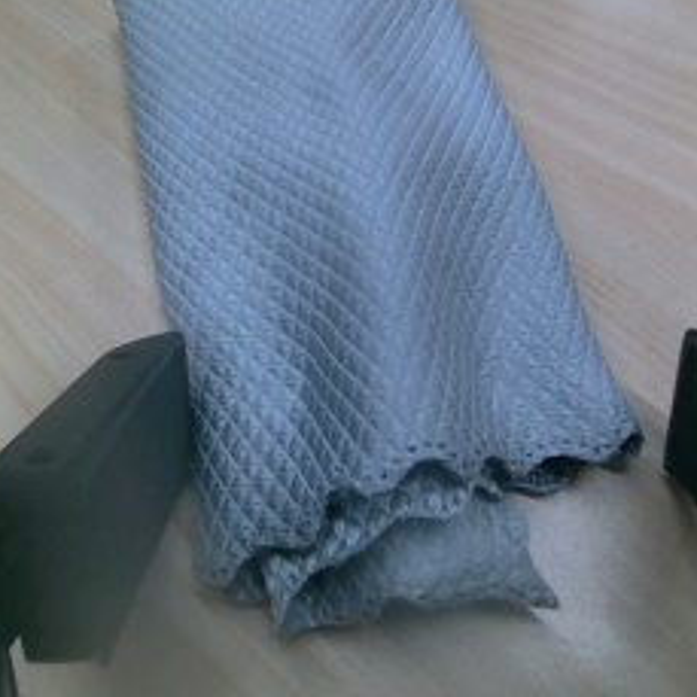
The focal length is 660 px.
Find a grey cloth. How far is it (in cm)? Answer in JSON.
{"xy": [366, 272], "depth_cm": 9.6}
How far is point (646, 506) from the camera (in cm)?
10.0
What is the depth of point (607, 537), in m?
0.098
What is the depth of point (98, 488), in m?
0.062
